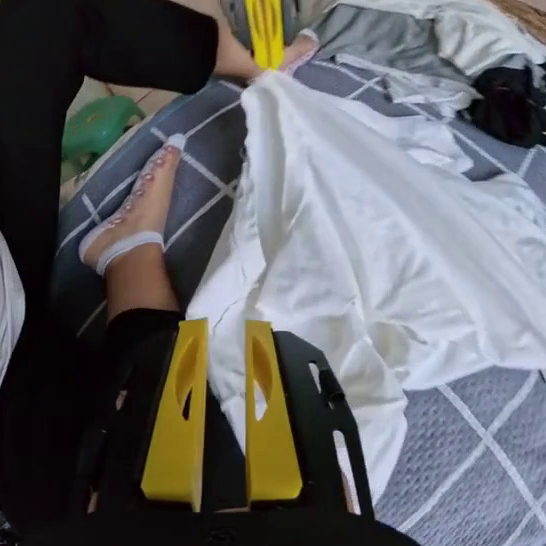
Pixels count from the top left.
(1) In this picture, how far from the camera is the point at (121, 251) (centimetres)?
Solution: 33.5 centimetres
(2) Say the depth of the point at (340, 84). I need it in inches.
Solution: 19.3 inches
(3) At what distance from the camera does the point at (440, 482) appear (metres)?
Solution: 0.236 metres
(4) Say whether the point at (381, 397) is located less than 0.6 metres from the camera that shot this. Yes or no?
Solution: yes
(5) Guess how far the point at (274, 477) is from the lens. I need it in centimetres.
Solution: 5.5 centimetres
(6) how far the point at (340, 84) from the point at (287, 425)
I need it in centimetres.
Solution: 60.5 centimetres
